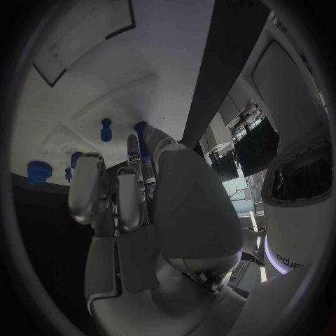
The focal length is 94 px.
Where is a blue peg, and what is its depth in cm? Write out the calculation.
Pixel: (106, 129)
Edges: (106, 118), (106, 142)
Apparent span = 142 − 118 = 24 px
Real span ≈ 2.4 cm
Distance = focal length × real span / apparent span = 94 × 2.4 / 24 = 9.4 cm
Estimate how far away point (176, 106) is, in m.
0.131
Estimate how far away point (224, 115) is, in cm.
87.8
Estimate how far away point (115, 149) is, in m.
0.161
